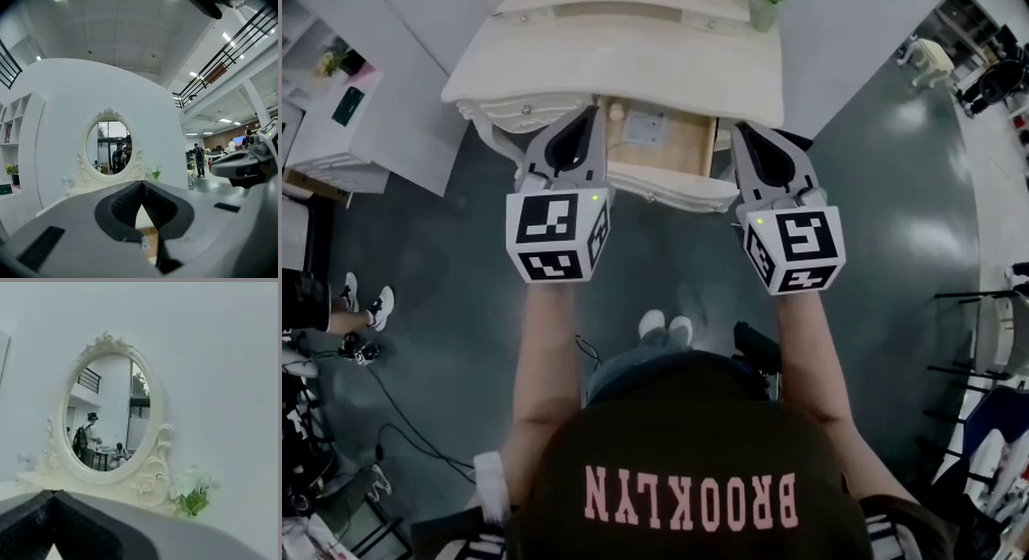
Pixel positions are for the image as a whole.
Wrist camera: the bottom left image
Q1. If you stretched a string from the surface at (150, 370) straight to the surface at (161, 301), how long would it be, in cm? Round it. Digits only.
A1. 40

Q2. How far from the surface at (217, 419) is the surface at (38, 379), in cm? Round it. Digits only.
A2. 102

Q3. Kindly provide the distance between the surface at (0, 476) and the surface at (150, 390). I need it in cm. Round it. Digits only.
A3. 116

Q4. Where along the depth axis is the surface at (0, 476), counting from the camera, in cm? Round it. Digits only.
A4. 101

Q5. Which is closer: the surface at (38, 379), the surface at (161, 301)?
A5. surface at (161, 301)

